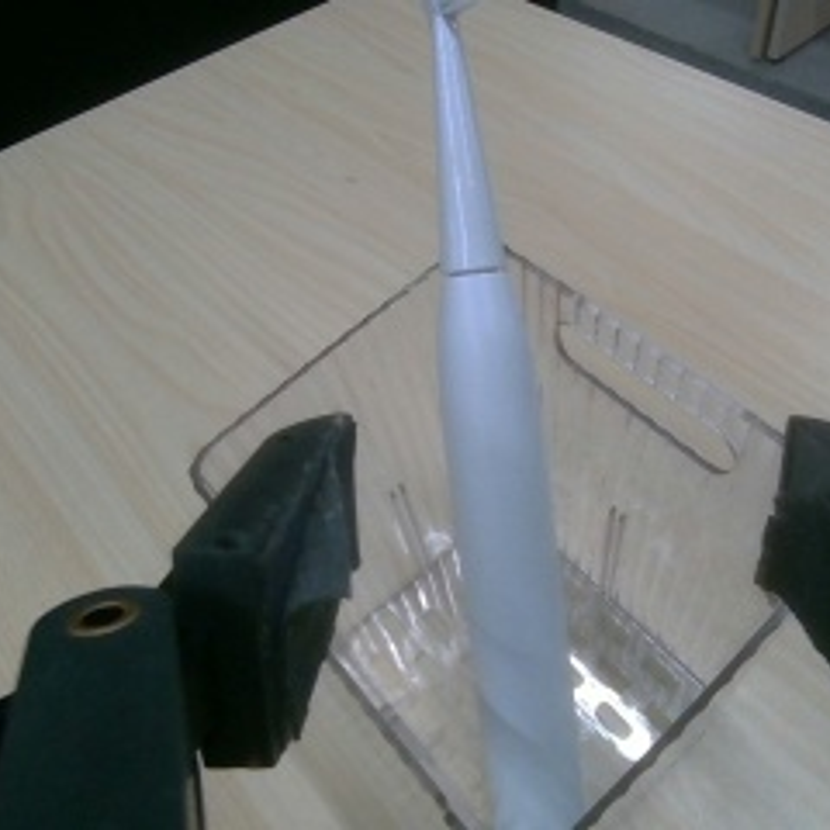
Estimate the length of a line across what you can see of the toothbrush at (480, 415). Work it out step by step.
Physical size ~ 2.2 cm
Opposite edges: (445, 420), (537, 408)
Apparent size = sqrt((537 - 445)**2 + (420 - 408)**2) = 93 px
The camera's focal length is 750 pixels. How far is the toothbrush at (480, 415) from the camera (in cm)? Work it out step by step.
Distance from the camera = focal length * physical size / apparent size = 750 * 2.2 / 93 = 17.7 cm
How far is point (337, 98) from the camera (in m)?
0.46
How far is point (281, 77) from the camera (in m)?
0.47
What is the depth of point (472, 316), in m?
0.17
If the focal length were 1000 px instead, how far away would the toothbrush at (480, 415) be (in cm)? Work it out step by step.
Distance from the camera = focal length * physical size / apparent size = 1000 * 2.2 / 93 = 23.7 cm
